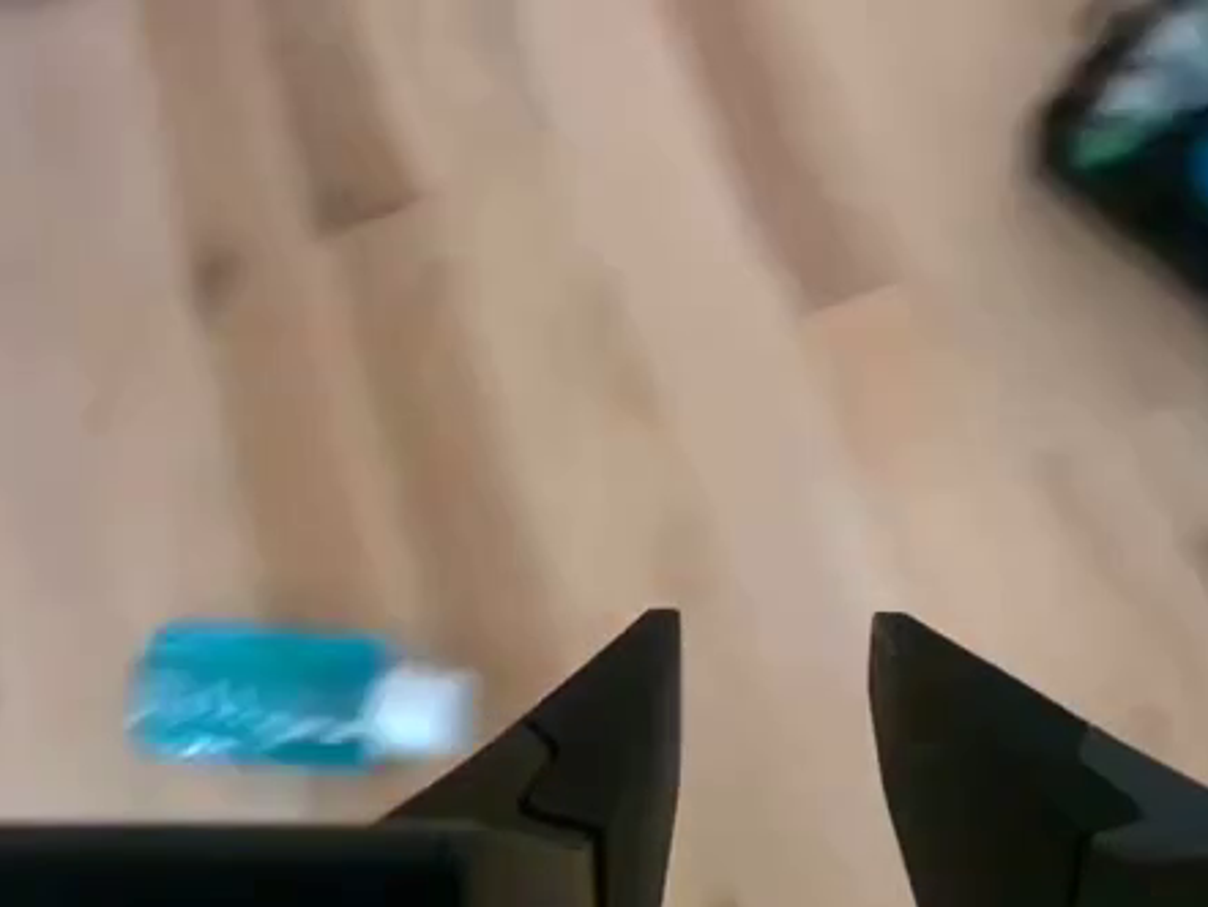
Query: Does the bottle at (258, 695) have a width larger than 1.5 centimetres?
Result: Yep.
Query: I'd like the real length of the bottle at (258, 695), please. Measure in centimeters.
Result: 9.3 centimetres.
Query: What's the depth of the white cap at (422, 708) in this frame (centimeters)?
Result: 22.8 centimetres.
